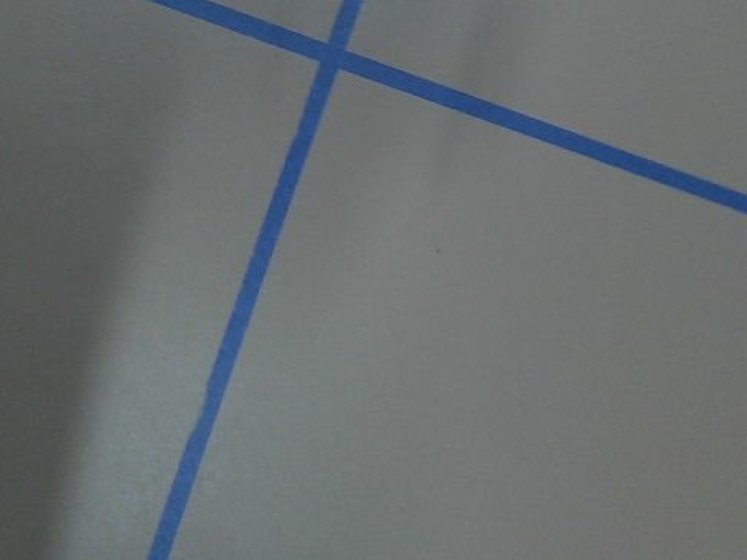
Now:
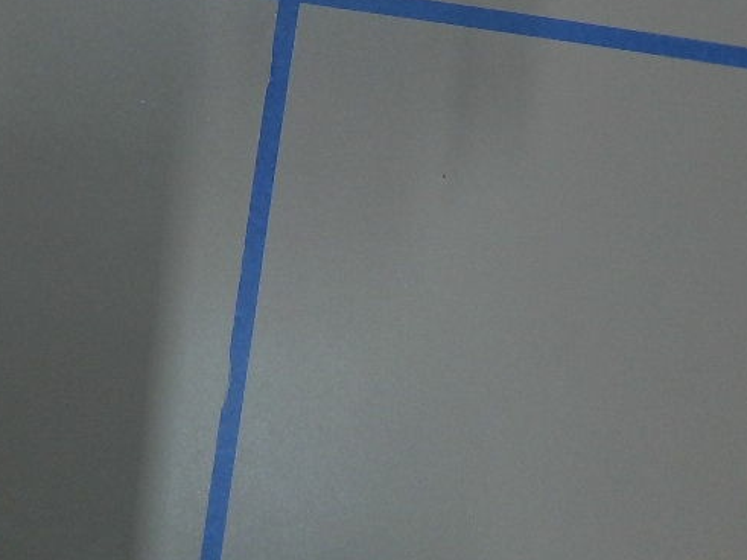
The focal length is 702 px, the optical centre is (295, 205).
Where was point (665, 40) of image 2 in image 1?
[651, 168]
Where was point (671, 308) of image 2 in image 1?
[615, 408]
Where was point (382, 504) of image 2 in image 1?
[324, 549]
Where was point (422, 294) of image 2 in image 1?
[398, 358]
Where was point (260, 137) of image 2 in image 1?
[277, 185]
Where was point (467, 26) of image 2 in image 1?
[484, 121]
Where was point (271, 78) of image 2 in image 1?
[298, 132]
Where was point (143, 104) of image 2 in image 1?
[173, 132]
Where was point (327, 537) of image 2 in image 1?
out of view
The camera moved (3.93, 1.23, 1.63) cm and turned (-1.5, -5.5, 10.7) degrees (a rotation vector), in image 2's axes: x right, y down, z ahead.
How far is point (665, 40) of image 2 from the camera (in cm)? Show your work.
Same point in image 1: (651, 168)
Lens distortion: small
Without the rotation = (651, 168) rotated by (1.5, 5.5, -10.7) degrees = (725, 71)
Shift in x = 725 − 665 = 60 px
Pixels from centre = 725 − 295 = 430 px
Depth = (focal length × move right − pixels from centre × move ahead) ÷ shift = (702 × 3.93 − 430 × 1.63) ÷ 60 = (2758.86 − 700.9) ÷ 60 = 2057.96 ÷ 60 = 34.3 cm
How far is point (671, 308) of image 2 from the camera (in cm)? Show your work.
Same point in image 1: (615, 408)
Lens distortion: small
Without the rotation = (615, 408) rotated by (1.5, 5.5, -10.7) degrees = (730, 326)
Shift in x = 730 − 671 = 59 px
Pixels from centre = 730 − 295 = 435 px
Depth = (focal length × move right − pixels from centre × move ahead) ÷ shift = (702 × 3.93 − 435 × 1.63) ÷ 59 = (2758.86 − 709.05) ÷ 59 = 2049.81 ÷ 59 = 34.7 cm
